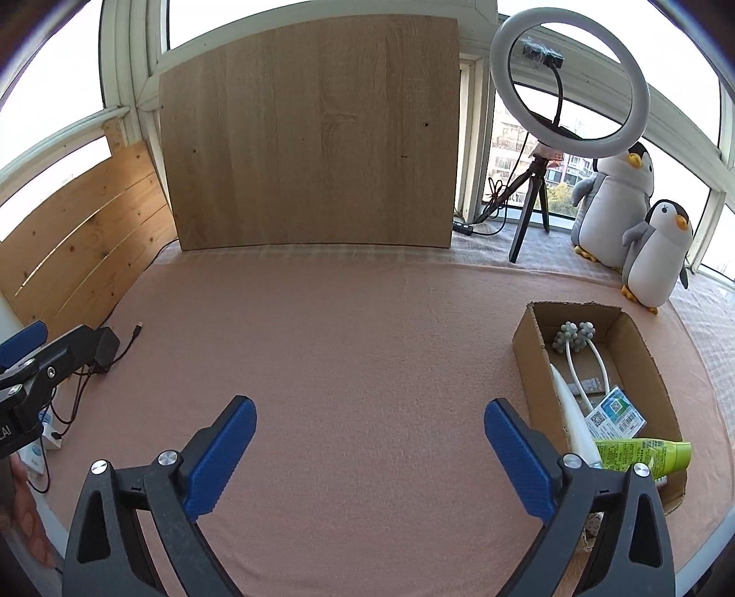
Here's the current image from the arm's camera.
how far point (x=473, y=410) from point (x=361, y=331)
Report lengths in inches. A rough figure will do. My estimate is 6 in.
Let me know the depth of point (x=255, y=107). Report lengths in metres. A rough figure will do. Roughly 0.34 m.
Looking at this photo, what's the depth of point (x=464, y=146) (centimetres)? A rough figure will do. Estimated at 42 cm.
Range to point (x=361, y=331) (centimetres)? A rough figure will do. The camera is 33 cm from point (x=361, y=331).
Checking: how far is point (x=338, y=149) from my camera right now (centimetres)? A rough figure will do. 37 cm from the camera.
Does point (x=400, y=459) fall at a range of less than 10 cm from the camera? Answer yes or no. no
